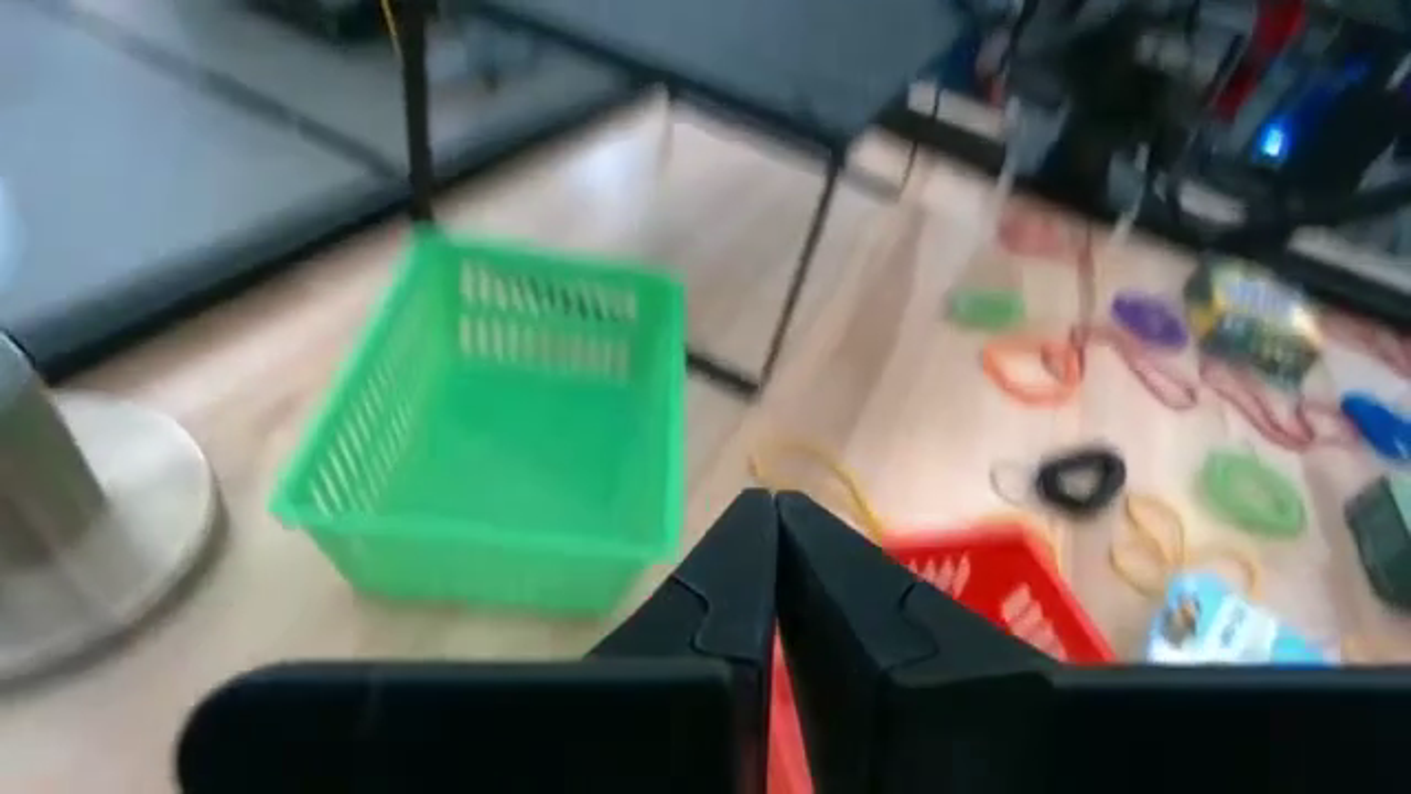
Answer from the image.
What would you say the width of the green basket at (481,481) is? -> Approximately 112 millimetres.
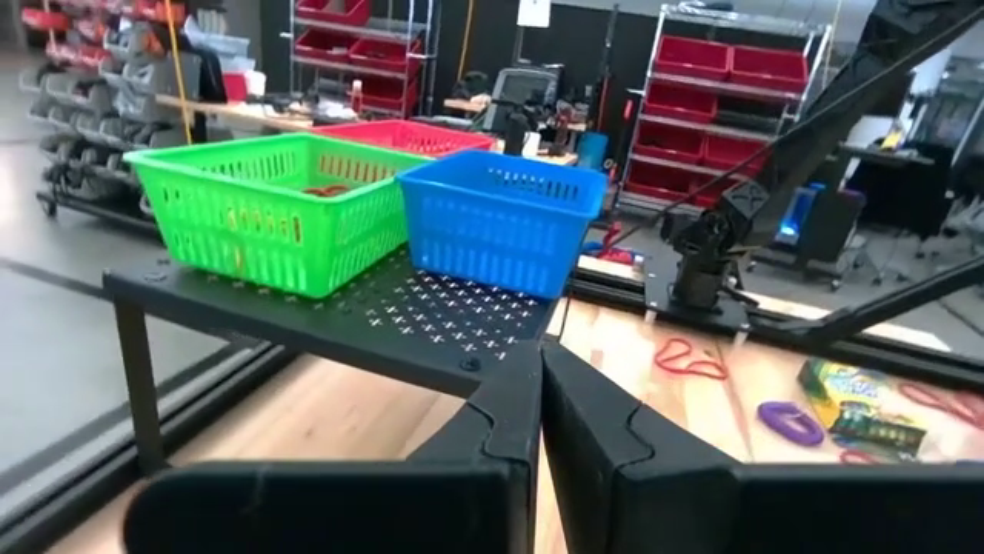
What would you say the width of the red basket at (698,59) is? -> Approximately 291 millimetres.
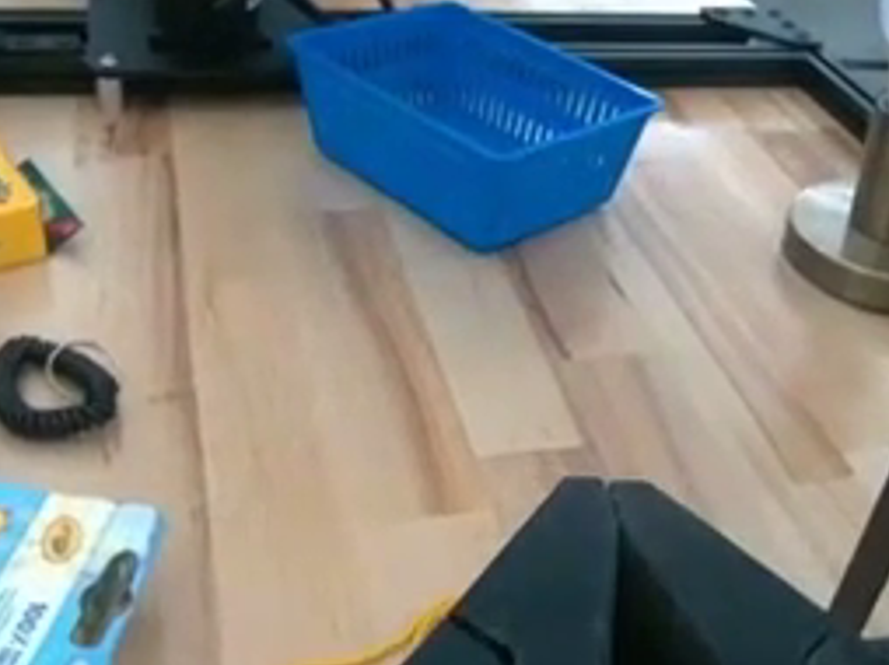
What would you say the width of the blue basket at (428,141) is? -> Approximately 168 millimetres.
